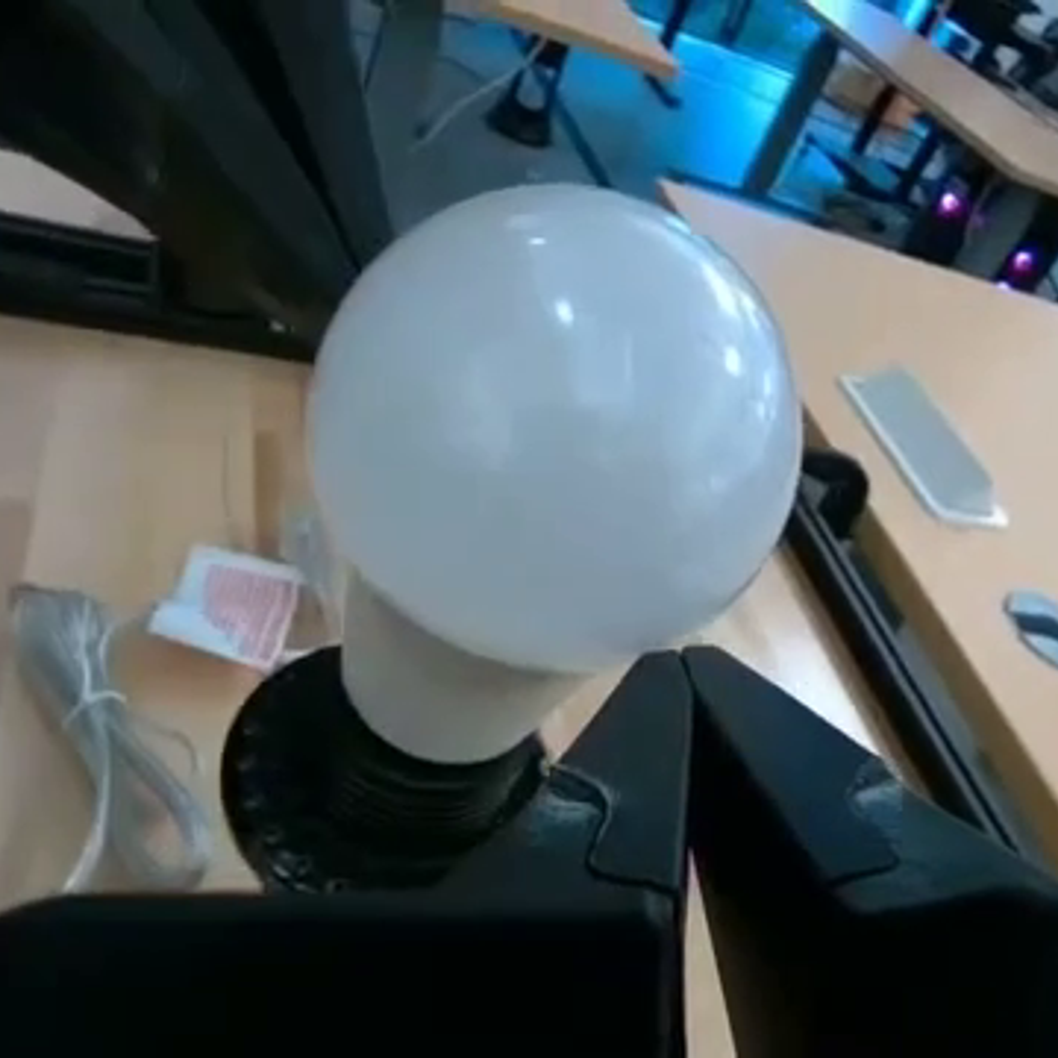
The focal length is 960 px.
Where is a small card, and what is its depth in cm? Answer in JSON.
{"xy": [224, 615], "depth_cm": 40.4}
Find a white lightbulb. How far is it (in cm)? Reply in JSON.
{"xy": [556, 430], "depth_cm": 9.6}
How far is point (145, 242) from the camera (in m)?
0.56
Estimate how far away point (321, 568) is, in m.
0.45
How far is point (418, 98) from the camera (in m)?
1.74
